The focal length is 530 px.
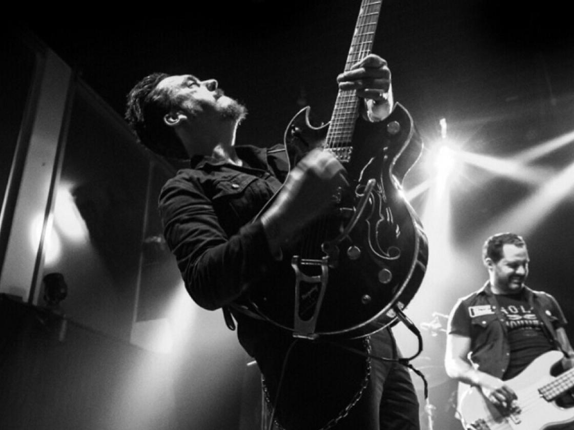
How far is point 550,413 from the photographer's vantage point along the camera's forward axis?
12.0 ft

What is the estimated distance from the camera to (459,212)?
878 centimetres

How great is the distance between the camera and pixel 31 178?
18.6 ft

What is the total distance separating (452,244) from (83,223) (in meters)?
5.67

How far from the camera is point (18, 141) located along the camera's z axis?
5626mm

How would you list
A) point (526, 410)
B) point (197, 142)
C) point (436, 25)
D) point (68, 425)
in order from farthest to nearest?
point (436, 25) > point (68, 425) > point (526, 410) > point (197, 142)

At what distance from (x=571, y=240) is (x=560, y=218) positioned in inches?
14.5

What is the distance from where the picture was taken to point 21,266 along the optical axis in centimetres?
541

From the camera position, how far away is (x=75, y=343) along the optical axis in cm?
518

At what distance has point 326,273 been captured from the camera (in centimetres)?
135

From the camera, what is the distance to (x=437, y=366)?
596cm

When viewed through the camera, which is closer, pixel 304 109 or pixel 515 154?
pixel 304 109

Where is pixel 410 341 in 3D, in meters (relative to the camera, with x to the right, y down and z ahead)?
(1.49, 1.53, 6.39)

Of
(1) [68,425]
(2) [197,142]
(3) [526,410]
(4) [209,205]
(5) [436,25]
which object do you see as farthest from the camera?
(5) [436,25]

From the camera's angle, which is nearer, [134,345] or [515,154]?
[134,345]

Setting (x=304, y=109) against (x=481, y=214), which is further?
(x=481, y=214)

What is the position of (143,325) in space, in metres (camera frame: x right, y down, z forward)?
(-2.00, 1.54, 7.52)

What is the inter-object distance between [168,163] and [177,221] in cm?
738

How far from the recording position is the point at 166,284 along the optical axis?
767cm

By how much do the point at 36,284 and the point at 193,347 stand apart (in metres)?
2.38

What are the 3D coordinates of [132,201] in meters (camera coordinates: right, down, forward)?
(-2.19, -0.19, 7.68)

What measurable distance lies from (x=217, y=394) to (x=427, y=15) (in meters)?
5.04

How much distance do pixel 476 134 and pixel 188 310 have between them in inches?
193
